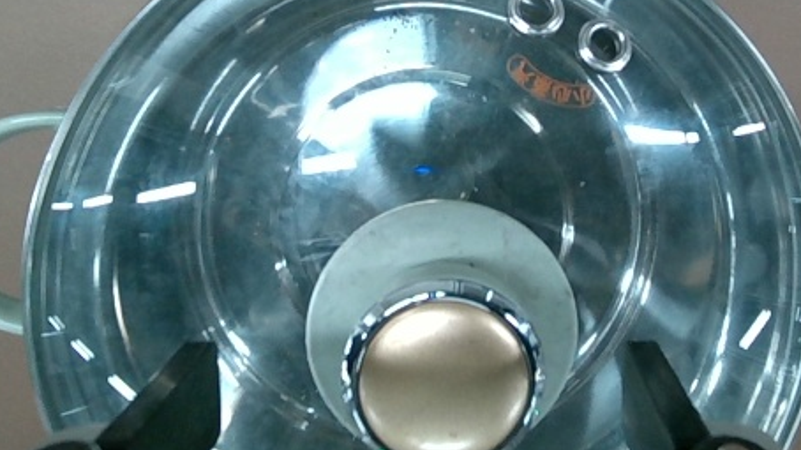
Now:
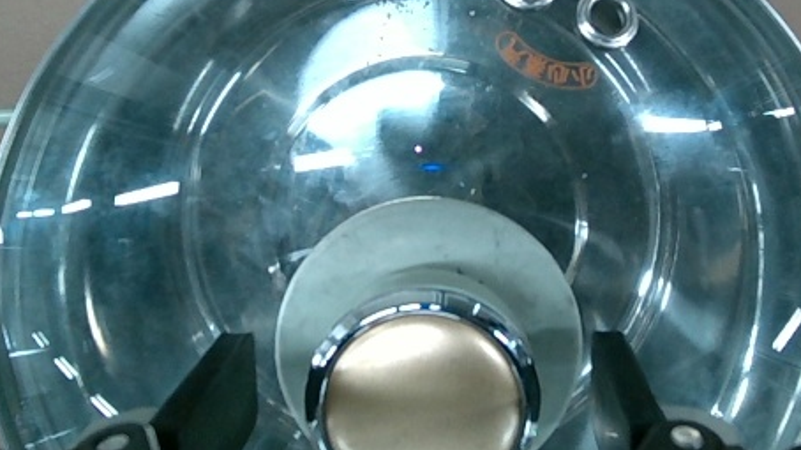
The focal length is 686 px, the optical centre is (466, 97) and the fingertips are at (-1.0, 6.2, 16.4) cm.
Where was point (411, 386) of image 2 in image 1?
[436, 362]
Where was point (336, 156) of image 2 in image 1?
[344, 159]
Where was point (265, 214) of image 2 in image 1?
[274, 212]
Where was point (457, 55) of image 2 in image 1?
[458, 69]
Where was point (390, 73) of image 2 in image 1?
[395, 83]
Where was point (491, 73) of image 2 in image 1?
[488, 86]
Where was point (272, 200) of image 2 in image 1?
[281, 199]
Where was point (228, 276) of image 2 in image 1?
[238, 270]
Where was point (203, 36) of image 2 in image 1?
[225, 51]
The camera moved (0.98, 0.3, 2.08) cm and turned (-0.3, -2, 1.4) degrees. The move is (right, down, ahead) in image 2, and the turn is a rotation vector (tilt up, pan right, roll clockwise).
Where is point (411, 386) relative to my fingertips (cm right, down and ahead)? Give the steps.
Same point in image 1: (436, 362)
Lens distortion: small
Corrected for the turn = (436, 362) rotated by (0.3, 2, -1.4) degrees = (466, 358)
Parallax in x = 466 - 411 = 55 px
Pixels from centre = 466 - 466 = 0 px
Depth = (focal length × move right - pixels from centre × move ahead) / parallax = (686 × 0.98 - 0 × 2.08) / 55 = (672.28 - 0) / 55 = 672.28 / 55 = 12.2 cm
Right of the camera = (x - centre x) × depth / focal length = (411 - 466) × 12.2 / 686 = -1.0 cm
Down from the camera = (y - centre y) × depth / focal length = (386 - 97) × 12.2 / 686 = 5.1 cm
From the fingertips = (right, down, depth) - fingertips = (-1.0, 5.1, 12.2) - (-1.0, 6.2, 16.4) = (0.0, -1.1, -4.2) cm
Between the fingers? maybe
